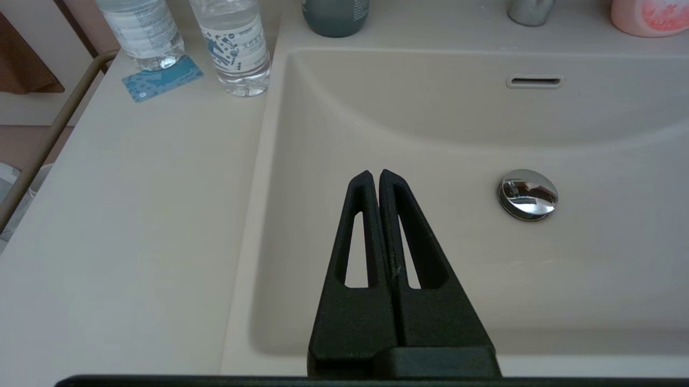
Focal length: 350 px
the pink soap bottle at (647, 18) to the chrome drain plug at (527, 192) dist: 22.9 cm
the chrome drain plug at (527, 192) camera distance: 42.0 cm
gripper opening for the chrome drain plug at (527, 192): 6.6 cm
